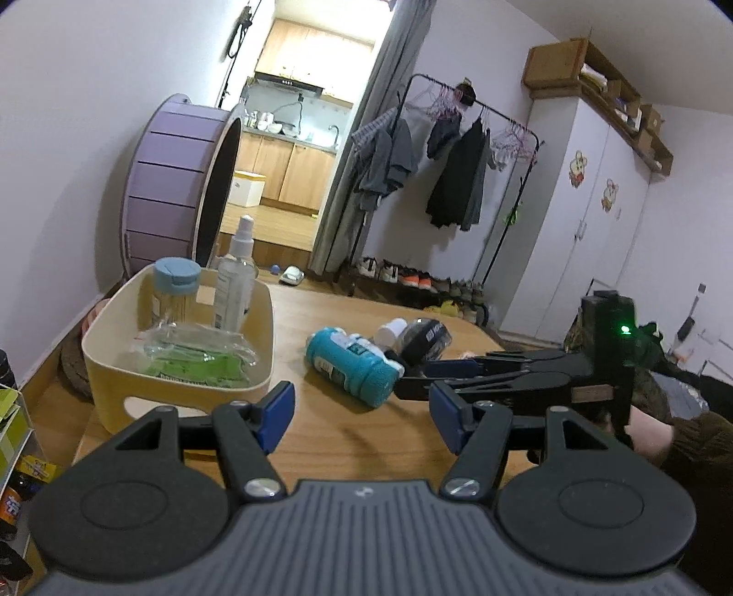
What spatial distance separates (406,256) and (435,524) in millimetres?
2383

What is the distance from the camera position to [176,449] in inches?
2.71

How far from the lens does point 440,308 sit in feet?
7.532

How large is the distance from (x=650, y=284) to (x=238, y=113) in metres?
3.101

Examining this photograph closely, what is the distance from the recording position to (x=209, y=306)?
353 mm

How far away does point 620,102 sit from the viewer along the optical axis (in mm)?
1680

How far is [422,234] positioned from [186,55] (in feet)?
6.148

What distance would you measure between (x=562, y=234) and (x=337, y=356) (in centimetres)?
230.7

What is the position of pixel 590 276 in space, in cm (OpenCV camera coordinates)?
(181.6, -25.4, 227.8)

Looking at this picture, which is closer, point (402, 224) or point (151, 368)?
point (151, 368)

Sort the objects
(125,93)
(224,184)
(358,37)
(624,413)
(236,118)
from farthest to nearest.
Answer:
(358,37) → (224,184) → (236,118) → (125,93) → (624,413)

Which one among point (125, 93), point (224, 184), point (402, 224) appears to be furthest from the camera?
point (402, 224)

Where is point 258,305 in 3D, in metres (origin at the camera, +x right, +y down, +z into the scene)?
(-0.110, -0.003, 0.349)

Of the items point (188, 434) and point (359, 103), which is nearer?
point (188, 434)

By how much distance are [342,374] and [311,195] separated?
349.2cm

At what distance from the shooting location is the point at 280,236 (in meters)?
2.394

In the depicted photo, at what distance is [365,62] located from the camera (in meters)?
3.175

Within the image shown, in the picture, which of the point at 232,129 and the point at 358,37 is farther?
the point at 358,37

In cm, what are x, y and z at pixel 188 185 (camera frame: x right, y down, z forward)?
(-54.2, -38.0, 91.5)

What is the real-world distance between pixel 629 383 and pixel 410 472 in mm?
187

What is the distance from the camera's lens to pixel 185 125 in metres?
0.907

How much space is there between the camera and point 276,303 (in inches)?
19.38

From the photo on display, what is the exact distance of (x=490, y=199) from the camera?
233.5 centimetres
